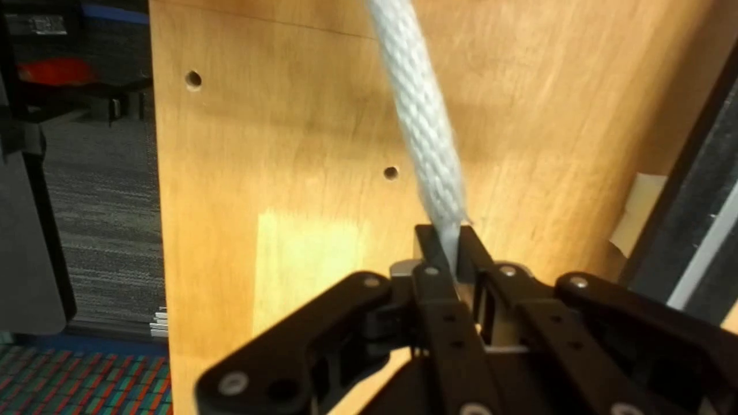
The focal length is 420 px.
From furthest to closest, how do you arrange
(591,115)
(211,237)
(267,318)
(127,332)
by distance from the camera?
(127,332) > (267,318) > (211,237) > (591,115)

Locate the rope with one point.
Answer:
(424, 116)

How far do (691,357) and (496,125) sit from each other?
7.47 inches

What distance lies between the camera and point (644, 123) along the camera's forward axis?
26.4 centimetres

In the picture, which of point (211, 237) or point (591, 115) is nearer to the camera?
point (591, 115)

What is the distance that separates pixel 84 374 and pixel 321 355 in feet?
4.127

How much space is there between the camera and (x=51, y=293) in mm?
329

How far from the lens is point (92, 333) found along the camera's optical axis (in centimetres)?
122.2

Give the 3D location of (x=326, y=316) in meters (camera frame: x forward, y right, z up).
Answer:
(0.104, -0.011, -0.026)

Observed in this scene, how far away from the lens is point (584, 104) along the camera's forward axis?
25.8cm

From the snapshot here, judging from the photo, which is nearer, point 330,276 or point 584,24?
point 584,24

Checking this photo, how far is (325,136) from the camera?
10.57 inches

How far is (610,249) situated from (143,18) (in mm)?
1013

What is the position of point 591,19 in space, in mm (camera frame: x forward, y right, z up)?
(237, 124, 107)

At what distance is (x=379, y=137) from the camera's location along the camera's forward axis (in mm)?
268

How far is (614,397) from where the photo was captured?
0.234ft

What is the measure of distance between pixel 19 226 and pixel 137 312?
112.4 centimetres

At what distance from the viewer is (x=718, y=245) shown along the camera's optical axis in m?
0.238
